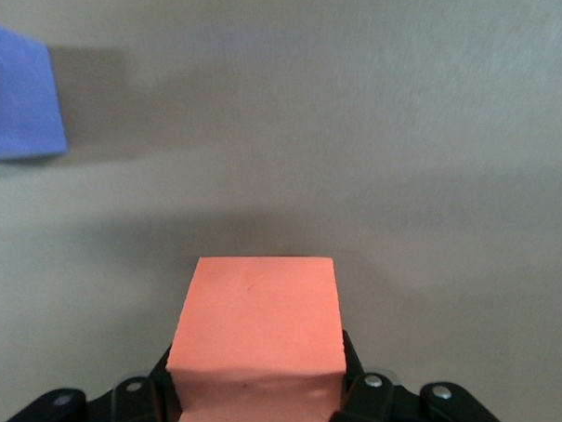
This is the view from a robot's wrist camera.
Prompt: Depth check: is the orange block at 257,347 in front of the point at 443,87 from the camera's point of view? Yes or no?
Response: Yes.

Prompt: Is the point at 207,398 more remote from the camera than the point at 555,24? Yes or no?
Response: No.

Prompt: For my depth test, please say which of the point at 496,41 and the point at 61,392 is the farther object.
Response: The point at 496,41.

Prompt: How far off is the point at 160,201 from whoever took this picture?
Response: 196 mm.

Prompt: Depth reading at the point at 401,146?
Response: 178 mm.

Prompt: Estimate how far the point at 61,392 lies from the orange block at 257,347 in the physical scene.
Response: 60 mm.

